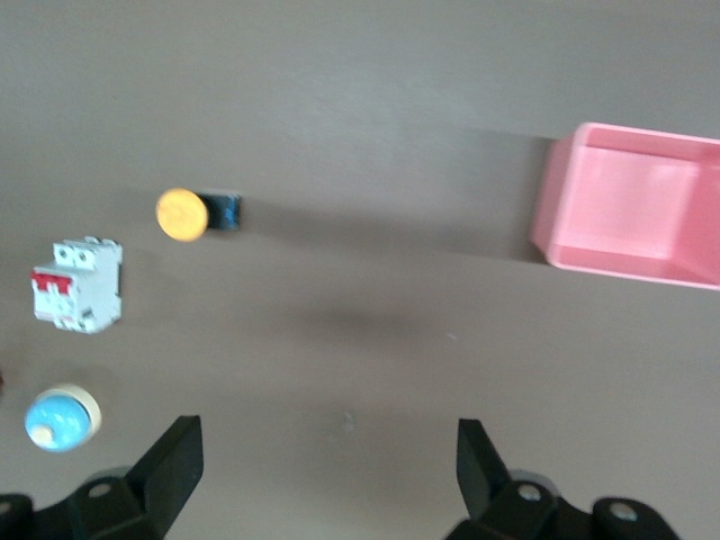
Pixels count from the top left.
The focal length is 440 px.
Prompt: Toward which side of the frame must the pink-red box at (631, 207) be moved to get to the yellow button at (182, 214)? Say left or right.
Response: left

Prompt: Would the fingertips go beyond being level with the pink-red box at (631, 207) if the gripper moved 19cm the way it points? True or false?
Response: false

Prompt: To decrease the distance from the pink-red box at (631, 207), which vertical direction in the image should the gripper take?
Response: up

